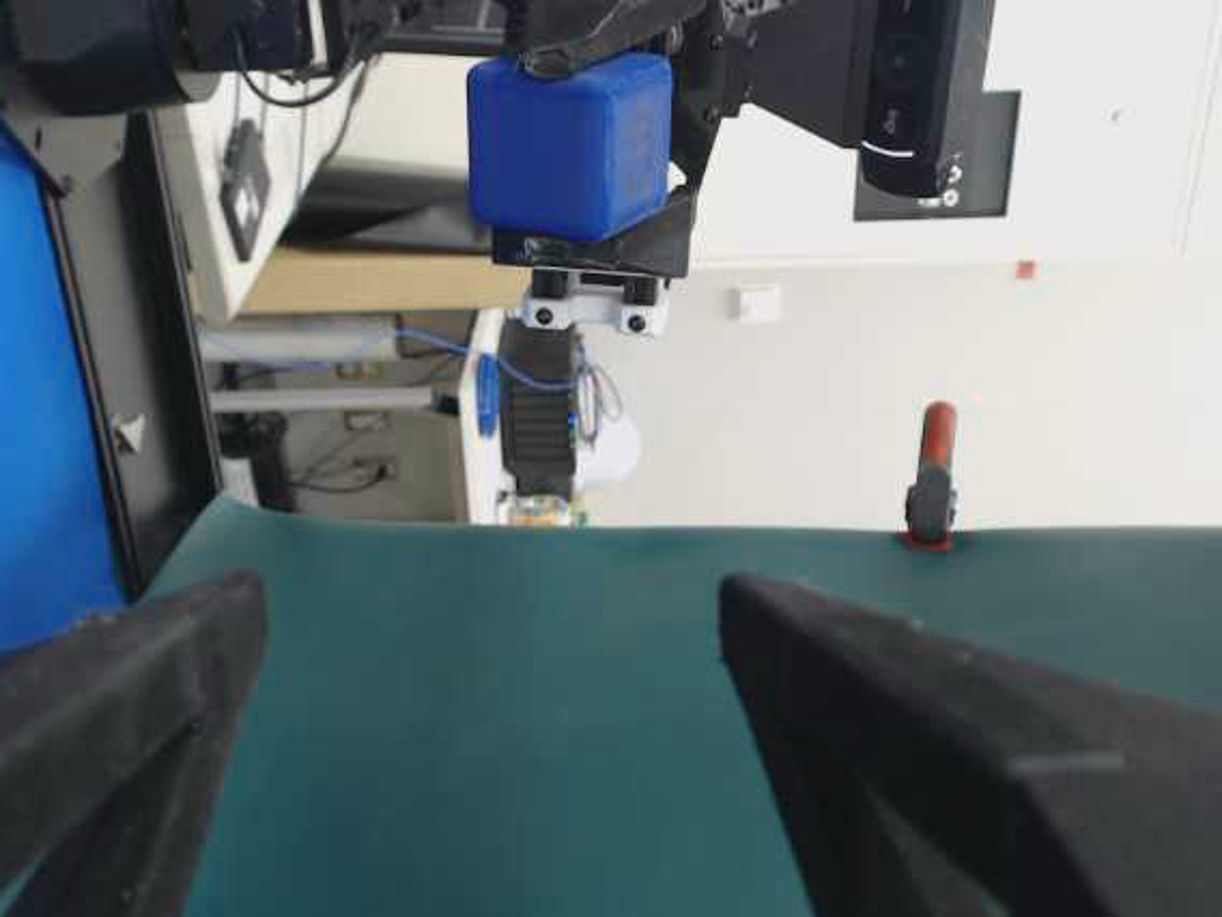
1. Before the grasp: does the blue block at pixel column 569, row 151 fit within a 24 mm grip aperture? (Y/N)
N
